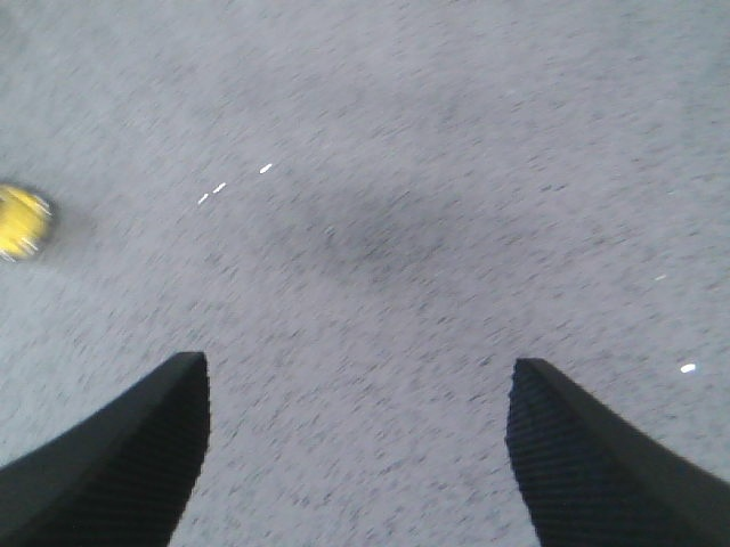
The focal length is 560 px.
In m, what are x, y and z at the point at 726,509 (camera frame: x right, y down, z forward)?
(0.043, 0.029, 0.066)

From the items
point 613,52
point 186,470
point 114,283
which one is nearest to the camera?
point 186,470

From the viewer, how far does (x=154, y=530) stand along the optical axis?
9.1 cm

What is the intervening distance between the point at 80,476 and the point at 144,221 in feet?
1.121

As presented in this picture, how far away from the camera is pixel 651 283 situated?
0.339 meters

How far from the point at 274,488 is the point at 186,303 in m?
0.127

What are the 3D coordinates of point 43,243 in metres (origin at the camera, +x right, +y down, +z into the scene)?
(-0.217, -0.012, 0.387)

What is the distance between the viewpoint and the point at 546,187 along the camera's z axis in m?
0.367

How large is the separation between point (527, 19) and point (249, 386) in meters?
0.324

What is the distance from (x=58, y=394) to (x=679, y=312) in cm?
37.7

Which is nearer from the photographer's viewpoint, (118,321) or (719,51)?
(118,321)

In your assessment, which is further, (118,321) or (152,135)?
(152,135)

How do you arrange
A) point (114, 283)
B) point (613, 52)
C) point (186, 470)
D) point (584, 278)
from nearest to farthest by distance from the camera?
point (186, 470)
point (584, 278)
point (114, 283)
point (613, 52)

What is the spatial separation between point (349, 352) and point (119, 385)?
0.144 metres

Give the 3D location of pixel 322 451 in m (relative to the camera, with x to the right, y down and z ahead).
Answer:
(-0.022, 0.110, 0.323)

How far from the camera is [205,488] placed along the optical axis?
323 mm

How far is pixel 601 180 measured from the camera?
36.5 cm

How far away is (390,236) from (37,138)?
270mm

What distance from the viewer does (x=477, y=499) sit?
0.306 metres

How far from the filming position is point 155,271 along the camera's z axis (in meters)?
0.373

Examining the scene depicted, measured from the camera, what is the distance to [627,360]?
325mm

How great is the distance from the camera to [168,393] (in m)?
0.094

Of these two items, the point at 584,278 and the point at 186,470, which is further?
the point at 584,278
